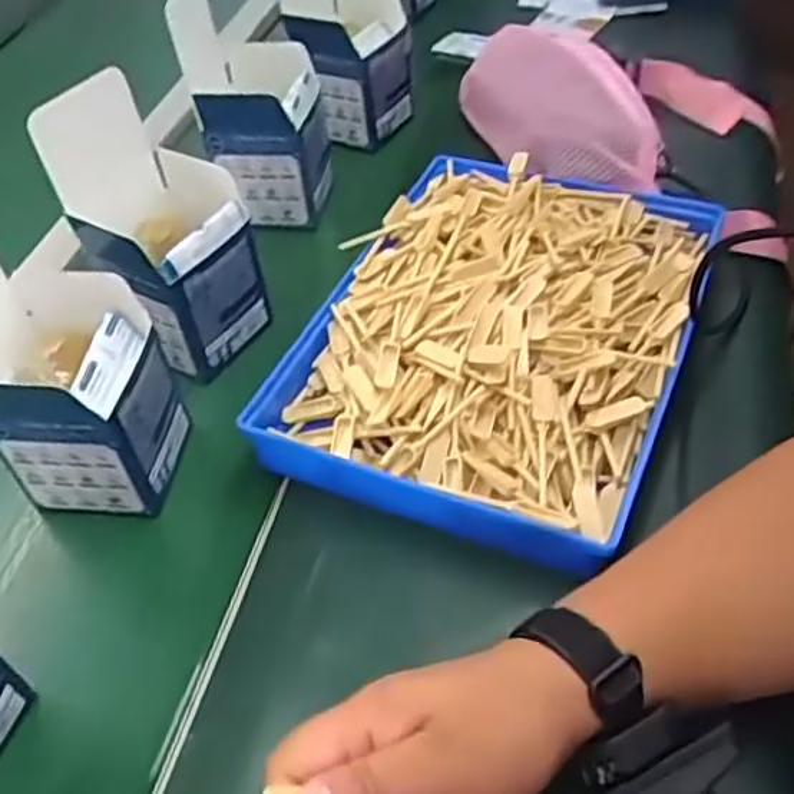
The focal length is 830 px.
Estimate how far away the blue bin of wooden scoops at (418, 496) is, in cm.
55.8
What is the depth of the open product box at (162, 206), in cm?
55.5
